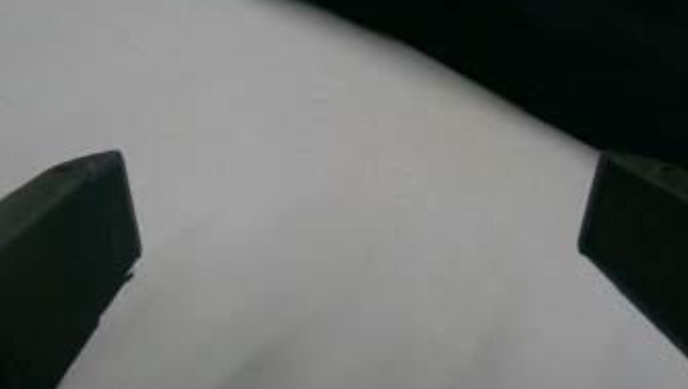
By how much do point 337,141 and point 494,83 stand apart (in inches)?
3.66

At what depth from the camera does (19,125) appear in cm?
16.6

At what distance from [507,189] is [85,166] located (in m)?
0.145

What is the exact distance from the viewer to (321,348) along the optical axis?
4.78 inches

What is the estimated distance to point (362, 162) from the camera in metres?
0.174

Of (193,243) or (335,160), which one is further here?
(335,160)

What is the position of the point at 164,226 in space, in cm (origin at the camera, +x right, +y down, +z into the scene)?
(-5.8, 1.0, 14.2)

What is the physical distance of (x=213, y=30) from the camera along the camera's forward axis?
23.0 cm

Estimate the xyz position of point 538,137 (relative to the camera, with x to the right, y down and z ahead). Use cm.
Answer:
(8.6, -2.5, 19.9)

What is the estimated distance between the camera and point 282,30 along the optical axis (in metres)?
0.238

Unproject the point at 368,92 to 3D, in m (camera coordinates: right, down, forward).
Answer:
(0.011, -0.047, 0.207)

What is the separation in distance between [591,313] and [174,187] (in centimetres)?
14.2

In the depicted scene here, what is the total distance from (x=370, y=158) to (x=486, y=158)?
0.049 meters

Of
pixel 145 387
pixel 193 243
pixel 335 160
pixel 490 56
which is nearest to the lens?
pixel 145 387

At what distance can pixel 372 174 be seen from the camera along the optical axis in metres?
0.170

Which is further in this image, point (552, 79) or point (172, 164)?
point (552, 79)

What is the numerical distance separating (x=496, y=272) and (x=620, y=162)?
7.6 cm

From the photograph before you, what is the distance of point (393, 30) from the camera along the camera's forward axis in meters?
0.245

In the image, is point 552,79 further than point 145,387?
Yes

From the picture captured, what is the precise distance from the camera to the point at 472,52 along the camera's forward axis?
0.225 m

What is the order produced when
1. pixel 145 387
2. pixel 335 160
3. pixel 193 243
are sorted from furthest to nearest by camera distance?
pixel 335 160
pixel 193 243
pixel 145 387

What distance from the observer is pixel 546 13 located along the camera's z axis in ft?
0.706

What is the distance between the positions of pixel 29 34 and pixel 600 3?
0.960ft
